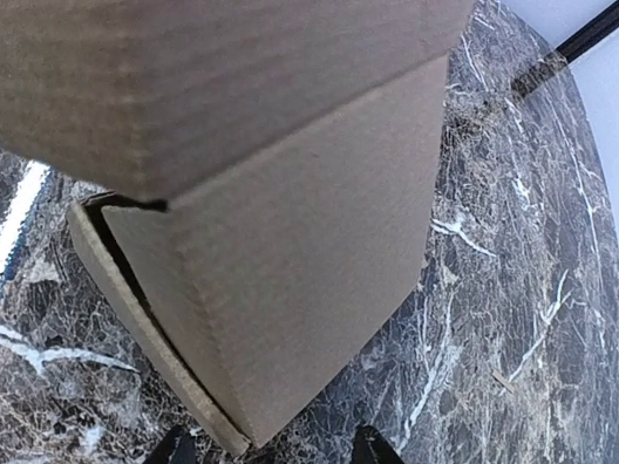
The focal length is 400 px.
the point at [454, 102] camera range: 34.3 centimeters
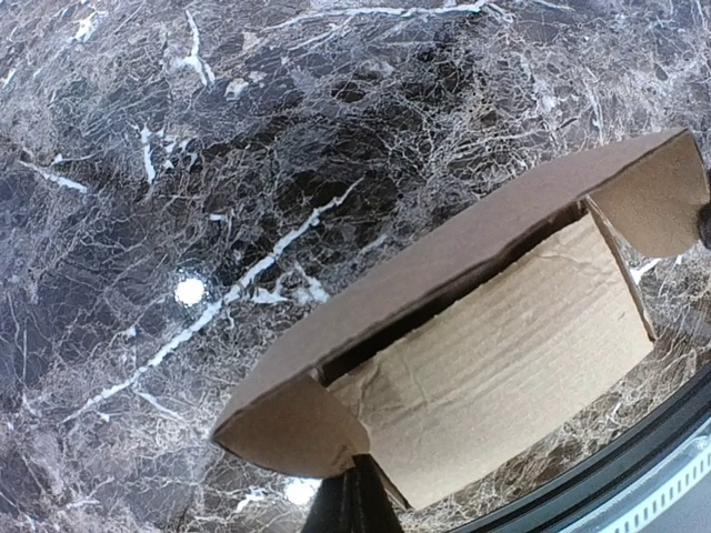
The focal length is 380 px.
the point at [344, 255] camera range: 21.5 centimeters
